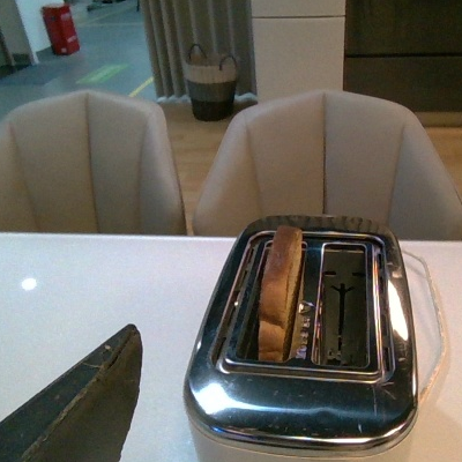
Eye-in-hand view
Lateral offset, tool tip to the bread at pixel column 282, row 291 (centimetres)?

left by 1.5 centimeters

What's the depth of the bread at pixel column 282, row 291 in this frame?
A) 14.8 centimeters
B) 44.7 centimeters
C) 21.4 centimeters
D) 30.9 centimeters

D) 30.9 centimeters

Distance from the jaw tips to the toaster at pixel column 311, row 350 along the approach axis?
A) 15.0 centimeters
B) 27.6 centimeters

A) 15.0 centimeters

